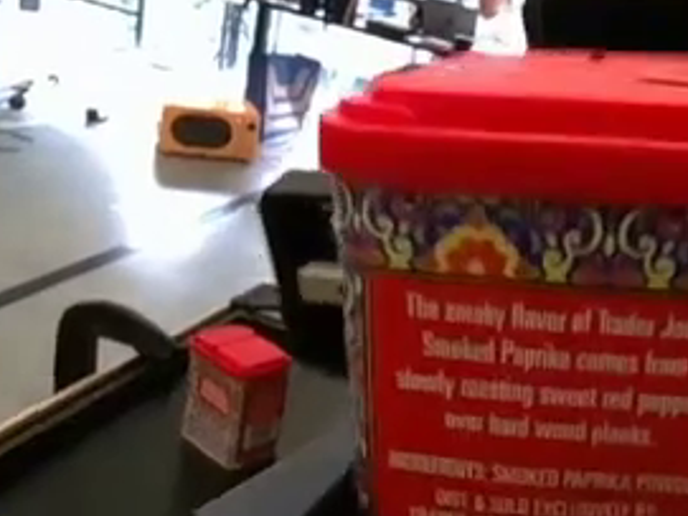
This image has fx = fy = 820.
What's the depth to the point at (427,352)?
Around 73mm.
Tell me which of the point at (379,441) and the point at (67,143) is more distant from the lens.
The point at (67,143).
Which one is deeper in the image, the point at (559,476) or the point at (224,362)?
The point at (224,362).
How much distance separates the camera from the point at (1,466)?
Around 632mm.
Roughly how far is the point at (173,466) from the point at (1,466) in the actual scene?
Around 115mm.
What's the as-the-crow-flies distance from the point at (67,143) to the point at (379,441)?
Around 4623mm.
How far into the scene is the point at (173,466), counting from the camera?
Around 676mm.
